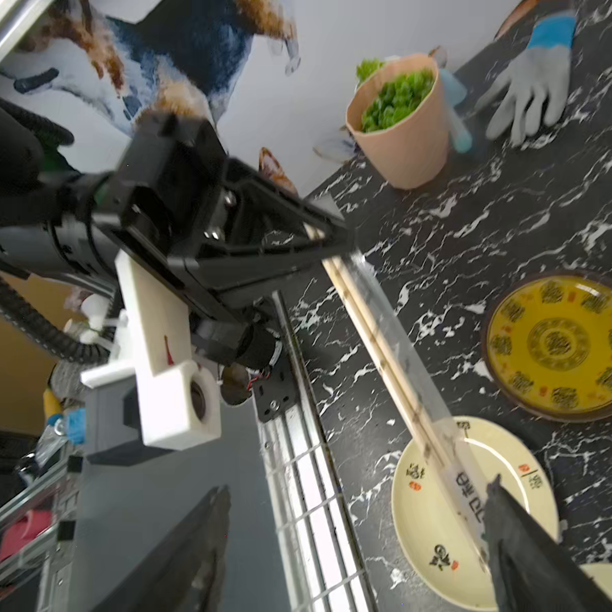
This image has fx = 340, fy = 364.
Fingertips to the yellow plate at (x=569, y=332): how far in mm? Roughly is fine.

337

